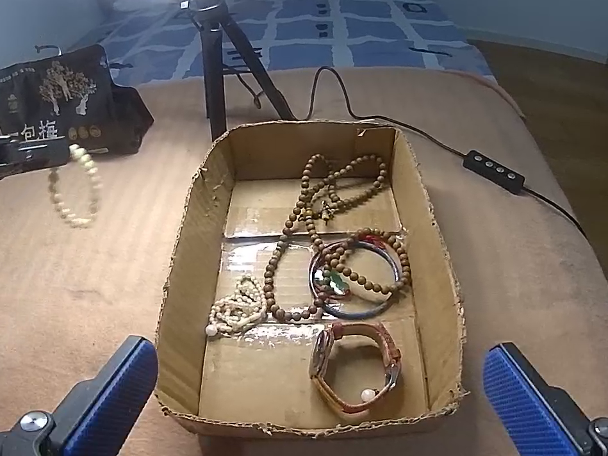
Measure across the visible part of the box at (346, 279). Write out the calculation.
True size ≈ 18.5 cm
Opposite edges: (168, 279), (455, 279)
Apparent size = 455 − 168 = 287 px
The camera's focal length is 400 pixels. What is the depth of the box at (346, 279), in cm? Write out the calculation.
Depth = focal length × true size ÷ apparent size = 400 × 18.5 ÷ 287 = 25.8 cm
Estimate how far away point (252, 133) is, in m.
0.356
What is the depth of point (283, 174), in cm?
38.7
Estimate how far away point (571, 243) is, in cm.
33.1
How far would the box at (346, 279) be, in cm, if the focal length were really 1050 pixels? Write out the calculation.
Depth = focal length × true size ÷ apparent size = 1050 × 18.5 ÷ 287 = 67.7 cm
